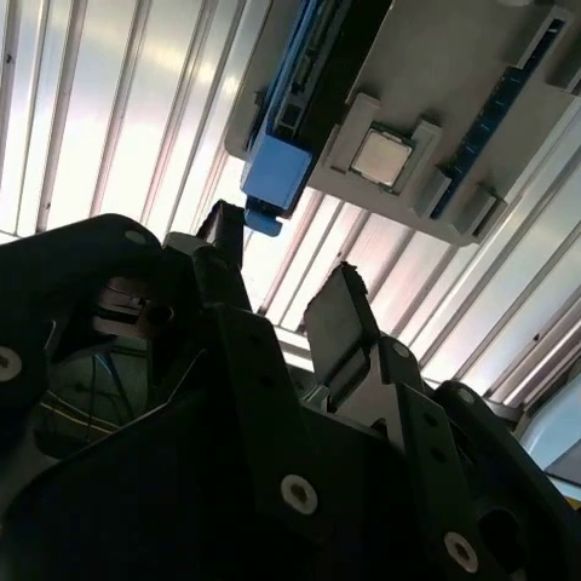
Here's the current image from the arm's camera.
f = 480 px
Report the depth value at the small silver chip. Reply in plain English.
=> In camera coordinates, the small silver chip has a depth of 33.5 centimetres.
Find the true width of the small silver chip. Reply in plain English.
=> To grasp the small silver chip, the gripper must open about 3.2 centimetres.
